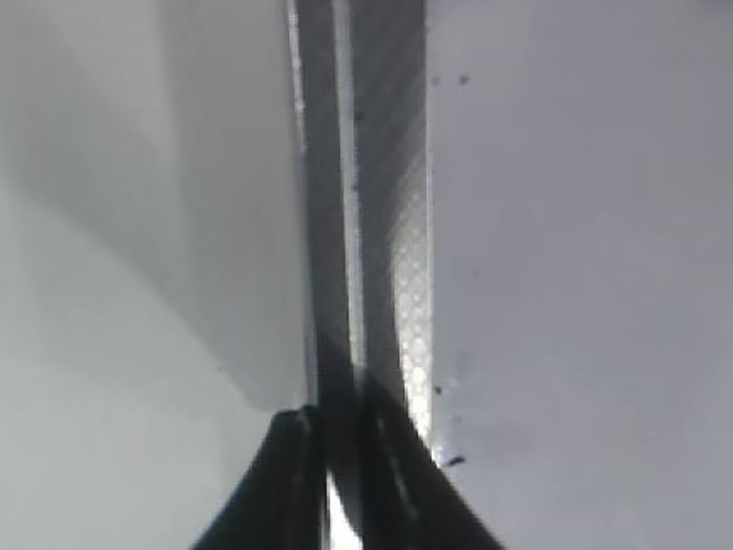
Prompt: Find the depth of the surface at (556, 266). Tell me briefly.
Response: Roughly 13.5 cm.

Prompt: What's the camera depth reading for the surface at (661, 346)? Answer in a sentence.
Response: The depth is 14.7 cm.

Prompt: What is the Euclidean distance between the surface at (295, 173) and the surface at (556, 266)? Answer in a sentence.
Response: My estimate is 4.5 cm.

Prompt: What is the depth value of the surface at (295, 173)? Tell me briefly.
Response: Maybe 12.2 cm.

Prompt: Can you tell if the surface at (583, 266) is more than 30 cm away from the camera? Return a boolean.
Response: false

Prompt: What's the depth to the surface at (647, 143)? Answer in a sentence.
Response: It's 12.8 cm away.

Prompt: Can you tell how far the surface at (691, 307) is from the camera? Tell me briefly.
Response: 14.4 cm.

